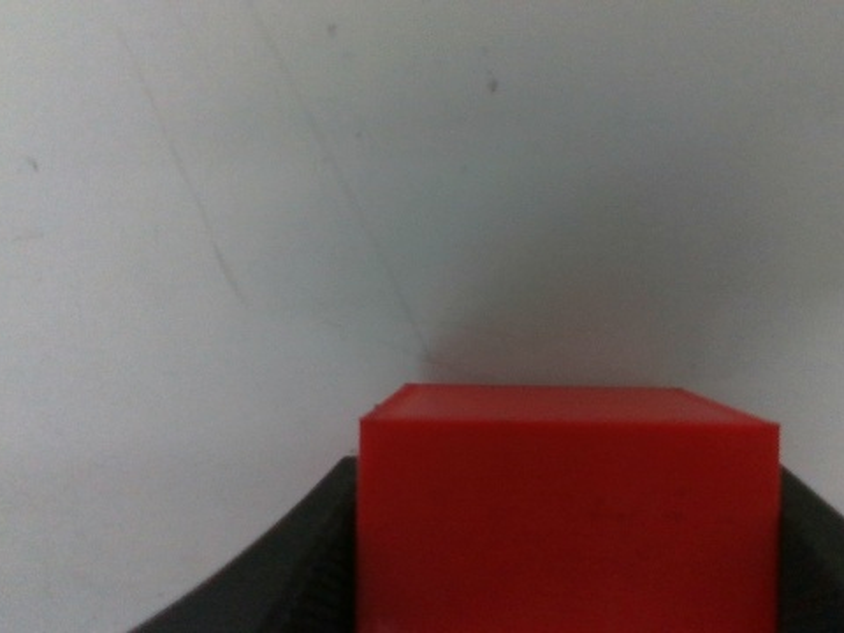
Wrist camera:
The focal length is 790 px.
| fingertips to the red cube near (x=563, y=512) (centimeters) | 1.8 |
